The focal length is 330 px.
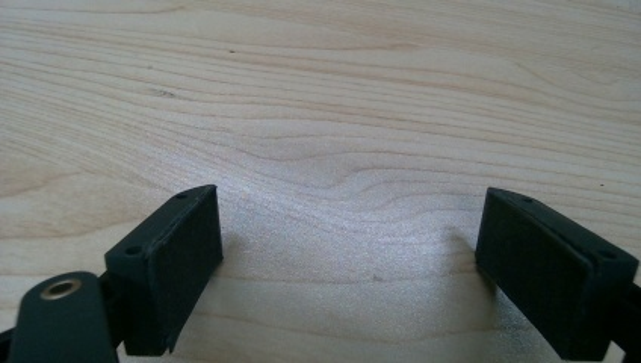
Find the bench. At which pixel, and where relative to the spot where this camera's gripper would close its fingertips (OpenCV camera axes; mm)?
(318, 97), offset (-10, -41, 21)

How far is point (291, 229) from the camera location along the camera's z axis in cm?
10.7

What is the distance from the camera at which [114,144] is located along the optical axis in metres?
0.122

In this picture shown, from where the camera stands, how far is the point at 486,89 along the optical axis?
137mm

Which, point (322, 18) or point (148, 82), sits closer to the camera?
point (148, 82)

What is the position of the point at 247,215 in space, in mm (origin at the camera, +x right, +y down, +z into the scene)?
(-24, 11, 110)

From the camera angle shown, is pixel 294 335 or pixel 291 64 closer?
pixel 294 335

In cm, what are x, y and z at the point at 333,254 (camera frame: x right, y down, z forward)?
(0.4, 2.3, 10.4)

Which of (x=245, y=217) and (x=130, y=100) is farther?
(x=130, y=100)

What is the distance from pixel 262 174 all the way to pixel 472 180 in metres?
0.075

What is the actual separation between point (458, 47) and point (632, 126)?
0.074 meters

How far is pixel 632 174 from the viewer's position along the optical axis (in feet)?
0.388

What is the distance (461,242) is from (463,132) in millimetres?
45

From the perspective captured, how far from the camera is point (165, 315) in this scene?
62mm

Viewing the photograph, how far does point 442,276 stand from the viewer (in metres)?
0.101

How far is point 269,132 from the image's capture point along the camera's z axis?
125 millimetres

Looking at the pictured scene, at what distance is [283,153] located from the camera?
121 millimetres

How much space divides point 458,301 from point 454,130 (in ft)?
0.208
